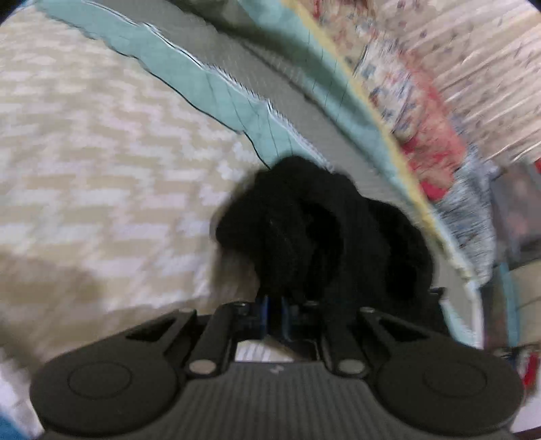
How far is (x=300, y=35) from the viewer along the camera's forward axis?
31.4cm

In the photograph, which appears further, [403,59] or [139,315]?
[403,59]

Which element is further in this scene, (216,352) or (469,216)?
(469,216)

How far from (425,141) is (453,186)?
0.602ft

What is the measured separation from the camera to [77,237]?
0.401 feet

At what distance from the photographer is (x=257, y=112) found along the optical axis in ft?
0.934

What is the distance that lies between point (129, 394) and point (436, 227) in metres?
0.614

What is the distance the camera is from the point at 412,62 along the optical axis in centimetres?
53.1

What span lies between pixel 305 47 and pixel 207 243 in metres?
0.346

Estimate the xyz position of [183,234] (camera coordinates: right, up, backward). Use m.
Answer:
(-0.068, -0.001, -0.175)

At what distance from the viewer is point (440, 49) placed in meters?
0.678

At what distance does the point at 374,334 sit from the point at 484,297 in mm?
1046

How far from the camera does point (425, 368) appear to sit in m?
0.052

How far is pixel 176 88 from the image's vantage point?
0.745 feet

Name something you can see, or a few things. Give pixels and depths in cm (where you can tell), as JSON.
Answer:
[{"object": "black pants", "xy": [320, 230]}, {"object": "cream patterned bedspread", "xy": [102, 153], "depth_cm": 15.1}]

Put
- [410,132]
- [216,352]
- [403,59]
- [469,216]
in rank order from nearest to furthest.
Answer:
[216,352], [410,132], [403,59], [469,216]

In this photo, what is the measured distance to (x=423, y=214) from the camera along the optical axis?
476mm

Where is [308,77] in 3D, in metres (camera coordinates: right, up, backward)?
(0.050, 0.253, -0.357)
